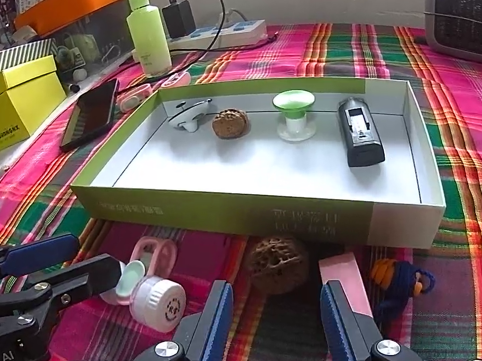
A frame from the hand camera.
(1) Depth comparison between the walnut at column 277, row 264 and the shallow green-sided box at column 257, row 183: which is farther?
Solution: Measured from the camera, the farther of the walnut at column 277, row 264 and the shallow green-sided box at column 257, row 183 is the shallow green-sided box.
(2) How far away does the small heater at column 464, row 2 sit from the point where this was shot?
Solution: In this image, the depth of the small heater at column 464, row 2 is roughly 276 millimetres.
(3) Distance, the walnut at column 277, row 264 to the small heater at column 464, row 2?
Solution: The estimated distance from the small heater at column 464, row 2 to the walnut at column 277, row 264 is 413 millimetres.
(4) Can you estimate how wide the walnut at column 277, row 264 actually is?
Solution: A grasp on the walnut at column 277, row 264 requires a jaw opening of about 30 millimetres.
